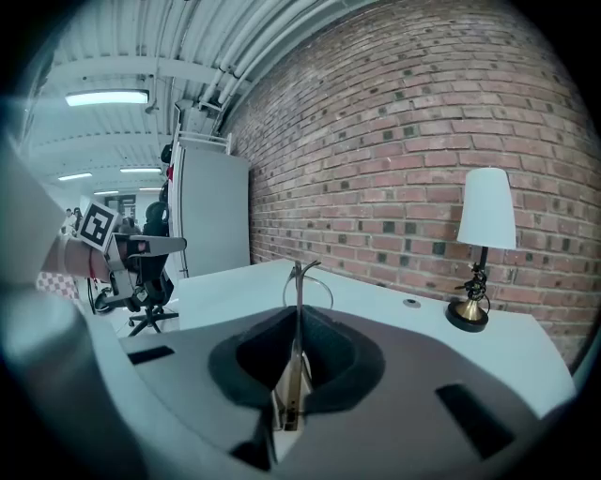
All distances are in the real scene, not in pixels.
| the point at (264, 271) distance from the point at (228, 236) | 0.495m. |
| depth order the point at (222, 148) vs the point at (394, 282) - farther | The point at (222, 148). |
| estimated depth of the point at (414, 314) | 0.300m. |
| excess range of the point at (206, 180) relative to the point at (264, 271) | 0.143m. |
